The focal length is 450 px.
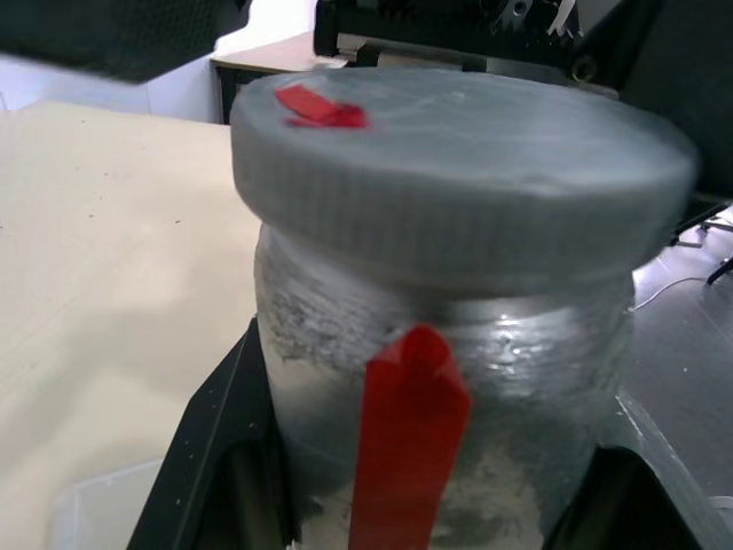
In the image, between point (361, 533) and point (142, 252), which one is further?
point (142, 252)

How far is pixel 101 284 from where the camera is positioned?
0.345 meters

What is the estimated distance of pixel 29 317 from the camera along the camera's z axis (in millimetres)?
309

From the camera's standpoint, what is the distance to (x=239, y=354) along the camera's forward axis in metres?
0.072

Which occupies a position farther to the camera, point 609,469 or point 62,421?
point 62,421

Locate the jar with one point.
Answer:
(448, 390)

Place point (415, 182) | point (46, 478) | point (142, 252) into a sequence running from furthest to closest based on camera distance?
point (142, 252), point (46, 478), point (415, 182)

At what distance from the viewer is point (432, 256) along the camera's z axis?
0.173 feet

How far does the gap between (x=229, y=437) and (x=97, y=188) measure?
51.3cm

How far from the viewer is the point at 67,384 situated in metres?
0.263

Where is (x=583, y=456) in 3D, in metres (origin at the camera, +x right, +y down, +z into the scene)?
(0.029, 0.024, 0.060)

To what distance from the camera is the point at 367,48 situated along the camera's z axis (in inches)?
4.30

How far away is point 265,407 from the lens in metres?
0.063

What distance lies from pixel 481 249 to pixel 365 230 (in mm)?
13

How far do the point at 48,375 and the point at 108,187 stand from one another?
0.925ft

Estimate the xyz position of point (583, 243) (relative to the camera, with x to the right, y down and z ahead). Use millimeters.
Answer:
(26, -4, 53)

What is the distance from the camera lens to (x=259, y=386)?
0.216 ft
